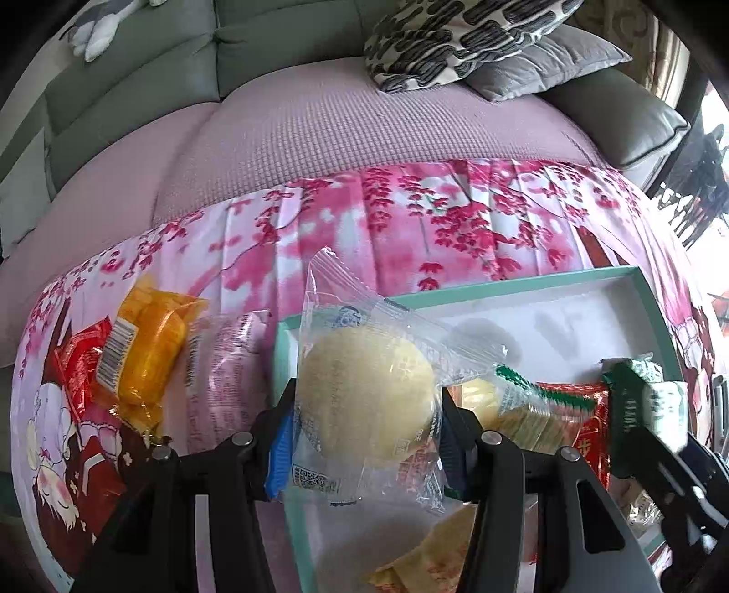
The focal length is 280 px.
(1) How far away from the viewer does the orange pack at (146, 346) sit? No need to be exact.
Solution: 5 inches
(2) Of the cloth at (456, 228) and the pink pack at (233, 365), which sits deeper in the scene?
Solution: the cloth
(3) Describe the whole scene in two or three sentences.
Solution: A black gripper holds a round, pale bun in a clear wrapper above a white tray with a green rim. The tray contains several other packaged items, and more packs lie to its left on a pink floral tablecloth. A sofa with pink seats, a green-grey back and cushions is behind the table, and part of another black device is visible at the right.
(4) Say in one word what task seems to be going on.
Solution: Sorting
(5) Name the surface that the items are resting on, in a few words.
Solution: A table with a pink floral cloth
